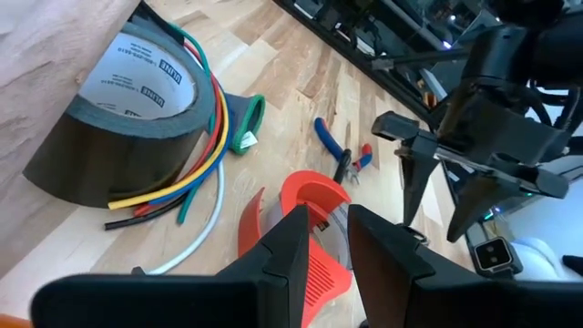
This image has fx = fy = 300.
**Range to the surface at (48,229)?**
The camera is 169 millimeters from the surface at (48,229).

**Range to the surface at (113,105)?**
The camera is 236 millimeters from the surface at (113,105).

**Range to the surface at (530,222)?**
The camera is 3074 millimeters from the surface at (530,222).

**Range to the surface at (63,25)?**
The camera is 116 millimeters from the surface at (63,25).

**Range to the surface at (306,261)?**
The camera is 86 millimeters from the surface at (306,261).

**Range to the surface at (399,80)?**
The camera is 792 millimeters from the surface at (399,80).

